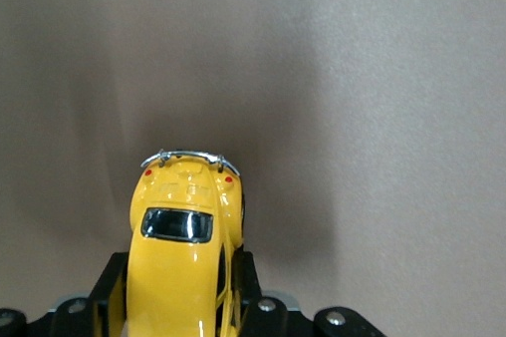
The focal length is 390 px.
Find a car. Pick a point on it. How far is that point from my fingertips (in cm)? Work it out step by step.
Where the fingertips would meet: pixel (181, 273), depth ~ 16.4 cm
Car: pixel (187, 201), depth ~ 13.8 cm
Forward = object depth - fingertip depth = 13.8 - 16.4 = -2.6 cm
Right of the fingertips ~ 0.4 cm
Down from the fingertips ~ -3.5 cm
Straight-line distance = sqrt(forward**2 + right**2 + down**2) = sqrt((-2.6)**2 + 0.4**2 + (-3.5)**2) = 4.4 cm
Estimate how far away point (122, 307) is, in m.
0.143
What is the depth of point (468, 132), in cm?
14.9
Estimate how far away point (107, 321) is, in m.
0.124
